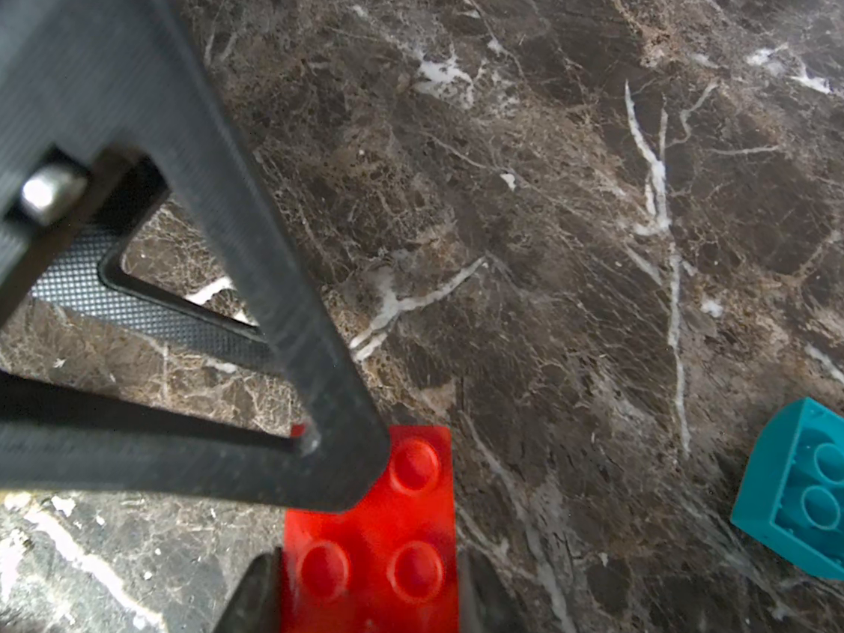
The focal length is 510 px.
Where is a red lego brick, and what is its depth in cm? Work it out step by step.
Position in the image: (370, 561)
Opposite edges: (284, 577), (457, 577)
Size in the image = 457 - 284 = 173 px
True size: about 2.9 cm
Depth = focal length * true size / size in the image = 510 * 2.9 / 173 = 8.5 cm
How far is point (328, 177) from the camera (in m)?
0.233
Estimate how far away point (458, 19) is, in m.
0.267
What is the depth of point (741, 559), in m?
0.186
